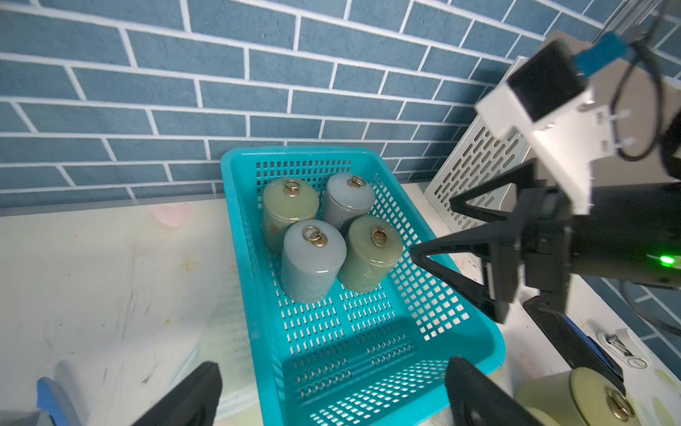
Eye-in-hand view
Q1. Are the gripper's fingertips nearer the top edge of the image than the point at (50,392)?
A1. Yes

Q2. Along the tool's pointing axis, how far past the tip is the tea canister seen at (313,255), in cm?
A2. ~18.0cm

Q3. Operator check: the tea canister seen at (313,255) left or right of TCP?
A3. Left

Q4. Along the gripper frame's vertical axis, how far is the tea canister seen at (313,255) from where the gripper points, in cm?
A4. Down by 6.9cm

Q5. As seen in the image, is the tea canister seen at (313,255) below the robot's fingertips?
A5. No

